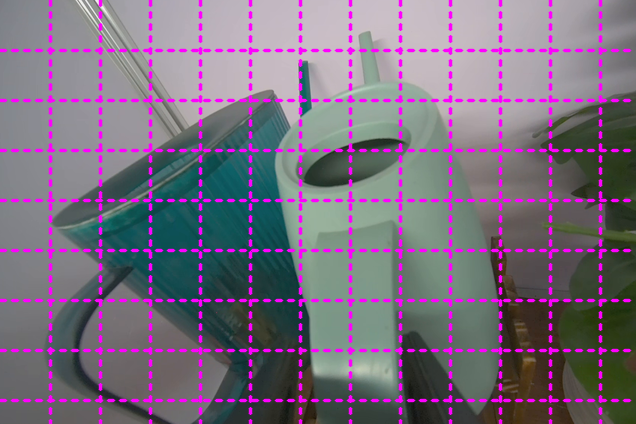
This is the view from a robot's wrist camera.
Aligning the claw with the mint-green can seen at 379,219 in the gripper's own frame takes one centimetre right and four centimetres up.
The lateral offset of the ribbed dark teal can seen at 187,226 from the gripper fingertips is eight centimetres left.
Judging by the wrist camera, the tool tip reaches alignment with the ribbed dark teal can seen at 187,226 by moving up.
